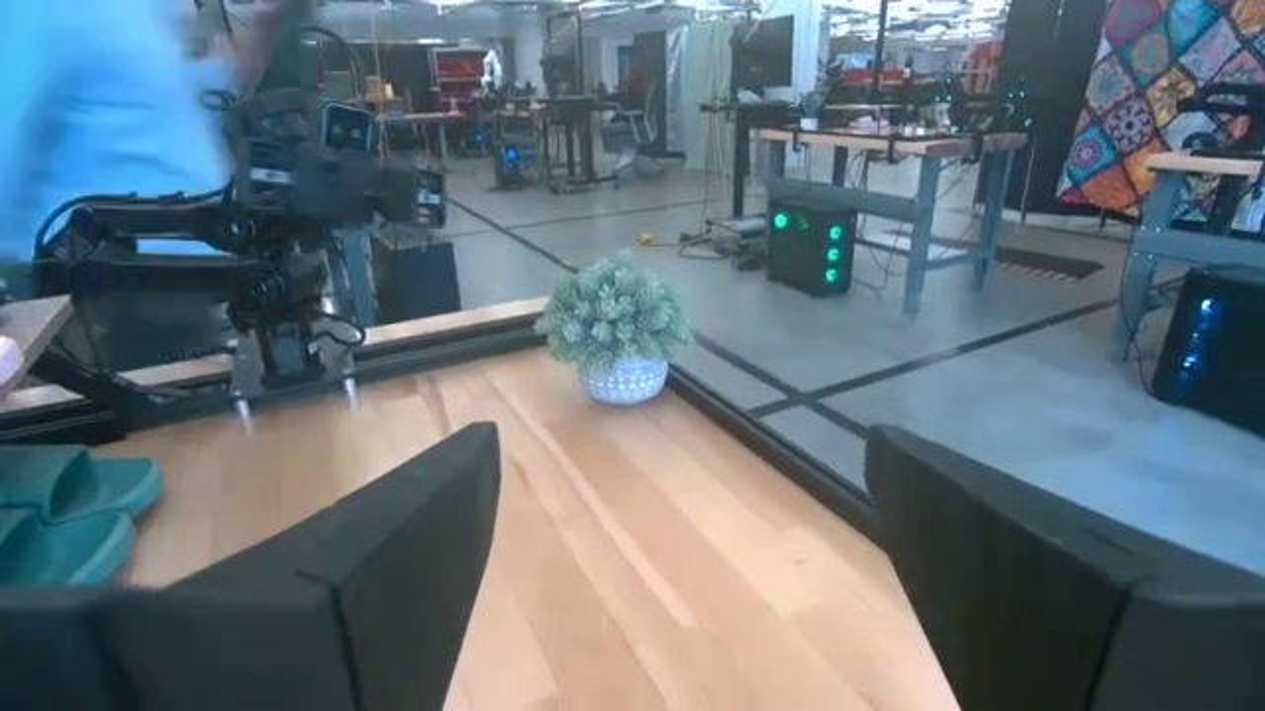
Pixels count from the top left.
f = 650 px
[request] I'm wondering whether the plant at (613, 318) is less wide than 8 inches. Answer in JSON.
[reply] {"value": true}
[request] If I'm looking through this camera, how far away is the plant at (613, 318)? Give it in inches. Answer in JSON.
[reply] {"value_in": 23.7}
